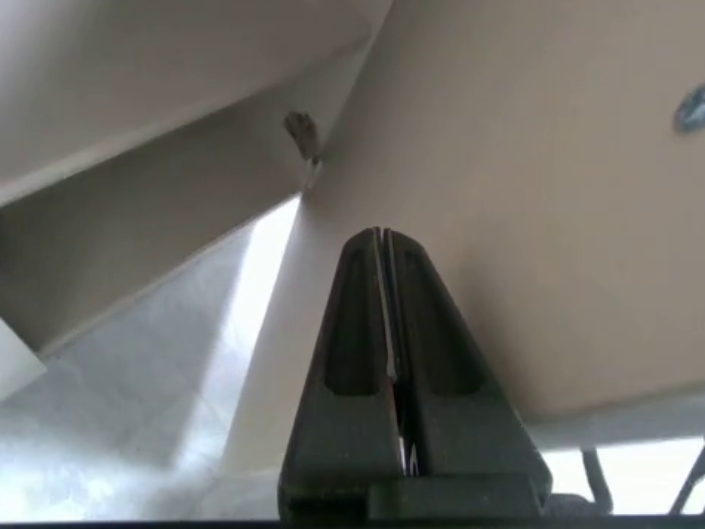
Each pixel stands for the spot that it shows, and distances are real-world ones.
Determine the distance from the spot at pixel (139,294) to the spot at pixel (55,397). roughly 168 mm
how far the spot at pixel (95,138) from the spot at pixel (129,221) roughly 253 mm
In this picture, how far from the camera is the spot at pixel (107,217)? roughly 532 mm
Which of the spot at pixel (95,138) and the spot at pixel (166,181) is at the greater distance from the camera? the spot at pixel (166,181)
Roughly how far is the spot at pixel (107,217) from the spot at pixel (123,414) in the actual scene? roughly 238 mm
How far back from the lens is the spot at pixel (139,294)? roughly 525 mm
Estimate the camera's range to the spot at pixel (55,397). roughly 551 mm
What's the depth of the spot at pixel (123,414) in this frame? roughly 576 mm
